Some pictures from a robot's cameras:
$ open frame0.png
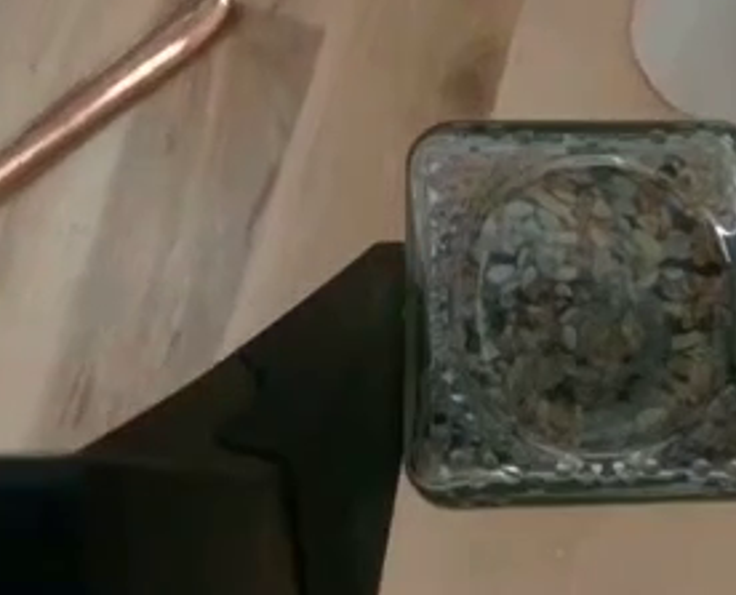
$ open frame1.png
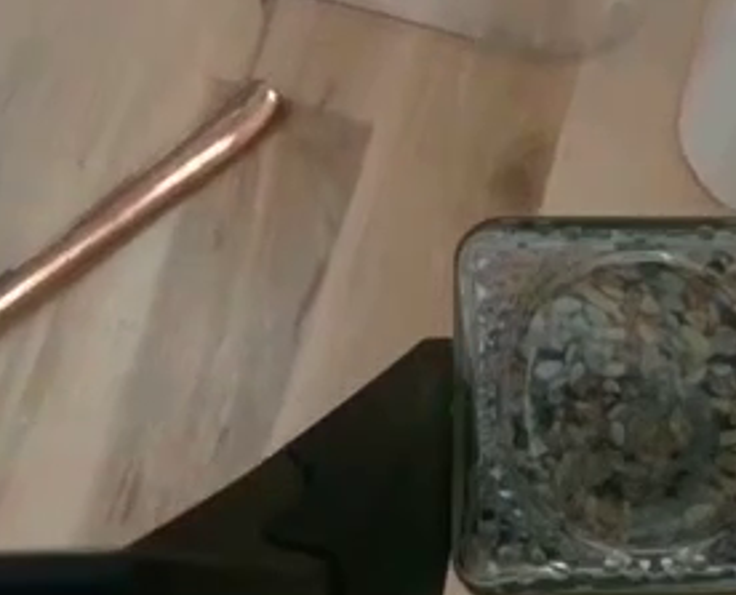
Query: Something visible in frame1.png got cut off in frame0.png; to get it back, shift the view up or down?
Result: up
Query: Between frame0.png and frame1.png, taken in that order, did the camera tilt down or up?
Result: up
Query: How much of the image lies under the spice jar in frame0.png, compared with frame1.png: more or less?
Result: more
